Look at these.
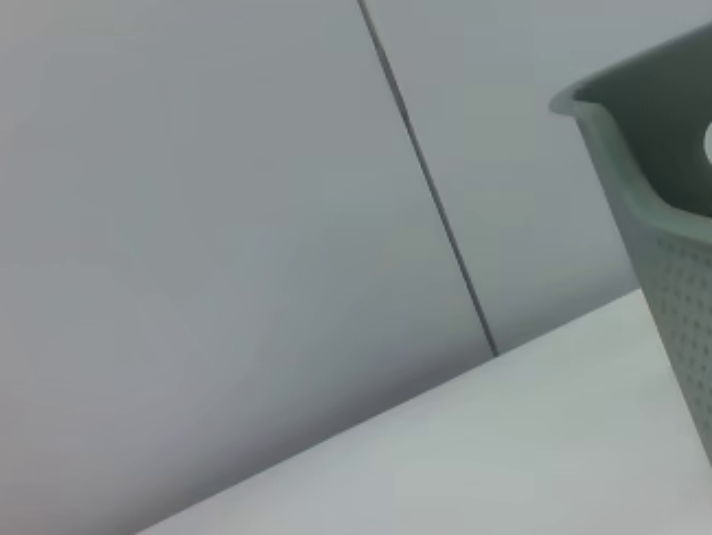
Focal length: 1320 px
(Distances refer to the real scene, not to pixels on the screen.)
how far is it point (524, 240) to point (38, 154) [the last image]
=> around 31.5 centimetres
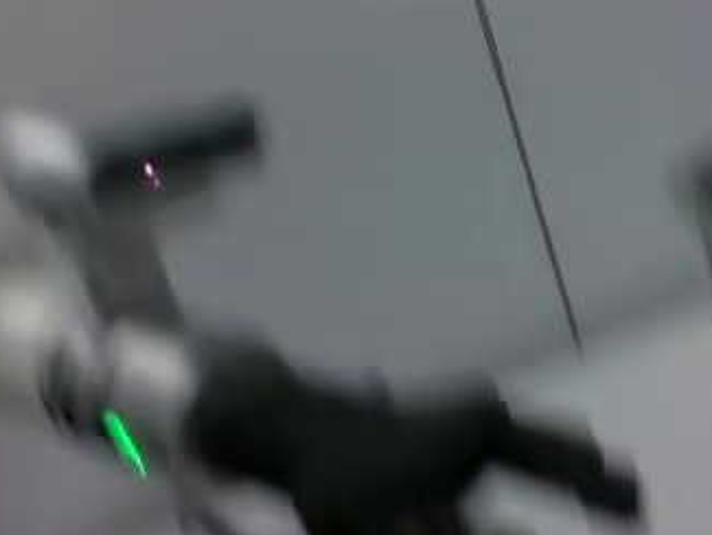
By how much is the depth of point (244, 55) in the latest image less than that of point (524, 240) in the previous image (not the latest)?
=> 11.4 centimetres
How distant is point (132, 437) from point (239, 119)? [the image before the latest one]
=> around 20.9 centimetres
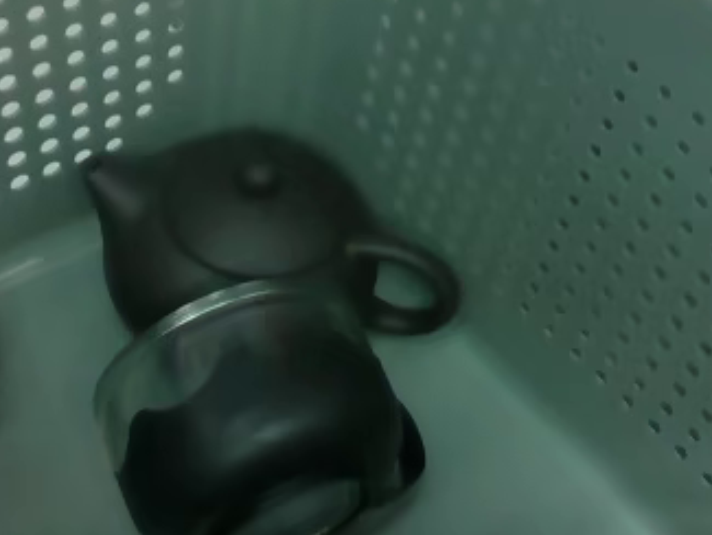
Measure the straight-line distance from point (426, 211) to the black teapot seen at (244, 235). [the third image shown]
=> around 6.3 centimetres
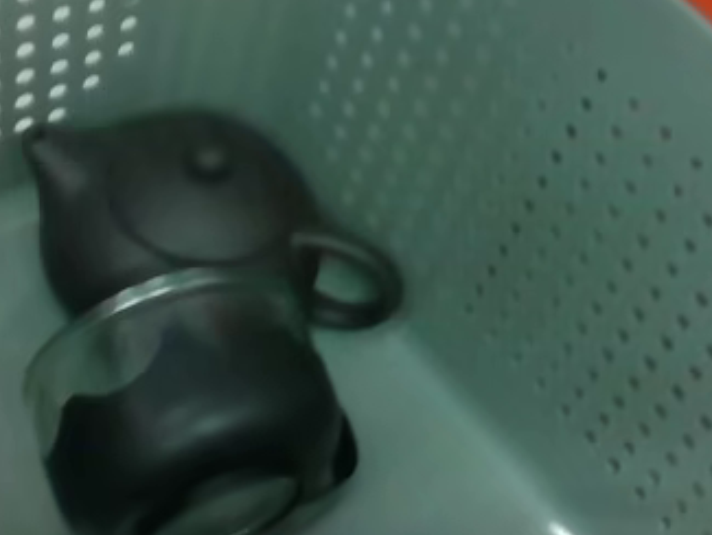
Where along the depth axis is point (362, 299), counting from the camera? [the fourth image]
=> around 41.1 centimetres
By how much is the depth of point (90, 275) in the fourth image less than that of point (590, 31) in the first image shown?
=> 50.3 centimetres
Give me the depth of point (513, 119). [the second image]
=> around 80.6 centimetres
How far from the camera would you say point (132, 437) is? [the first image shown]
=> around 84.0 centimetres
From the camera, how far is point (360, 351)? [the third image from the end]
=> around 83.4 centimetres
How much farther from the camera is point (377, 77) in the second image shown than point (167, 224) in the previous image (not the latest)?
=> 40.8 centimetres
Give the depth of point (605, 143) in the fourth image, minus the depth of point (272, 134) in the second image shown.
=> -46.3 centimetres
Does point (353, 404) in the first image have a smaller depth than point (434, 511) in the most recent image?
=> no
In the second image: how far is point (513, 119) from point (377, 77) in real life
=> around 9.0 centimetres
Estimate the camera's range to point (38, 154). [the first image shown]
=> around 80.0 centimetres
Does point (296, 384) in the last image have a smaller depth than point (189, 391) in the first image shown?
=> yes
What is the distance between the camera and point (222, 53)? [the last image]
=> around 39.2 centimetres
